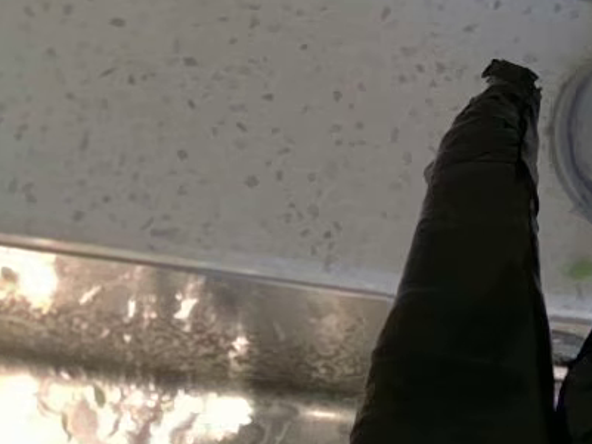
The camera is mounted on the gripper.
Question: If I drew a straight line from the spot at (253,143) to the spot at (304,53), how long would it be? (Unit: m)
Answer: 0.027 meters

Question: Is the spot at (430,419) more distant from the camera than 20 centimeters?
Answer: no

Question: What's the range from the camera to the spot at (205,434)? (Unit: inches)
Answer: 17.2 inches

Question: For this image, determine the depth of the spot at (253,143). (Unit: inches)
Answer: 9.7 inches

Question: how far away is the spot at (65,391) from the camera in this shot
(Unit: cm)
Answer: 43.9 centimeters

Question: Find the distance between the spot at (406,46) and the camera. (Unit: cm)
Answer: 25.0 centimeters

